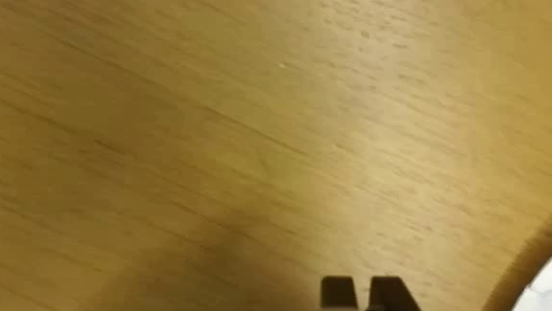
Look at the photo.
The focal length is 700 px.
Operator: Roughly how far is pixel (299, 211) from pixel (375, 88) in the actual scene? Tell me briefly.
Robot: Pixel (299, 211) and pixel (375, 88) sit about 5.1 cm from each other.
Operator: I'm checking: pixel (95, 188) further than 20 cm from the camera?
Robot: yep
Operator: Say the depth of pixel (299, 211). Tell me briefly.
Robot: The camera is separated from pixel (299, 211) by 25.0 cm.
